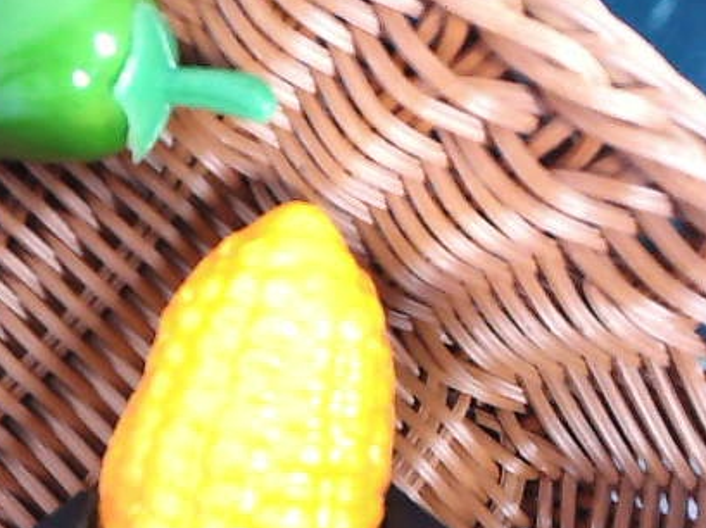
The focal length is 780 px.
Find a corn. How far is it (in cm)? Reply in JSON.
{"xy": [245, 468], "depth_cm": 9.8}
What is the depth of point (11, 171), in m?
0.145
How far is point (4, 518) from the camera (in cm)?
14.8
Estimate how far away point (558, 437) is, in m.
0.140
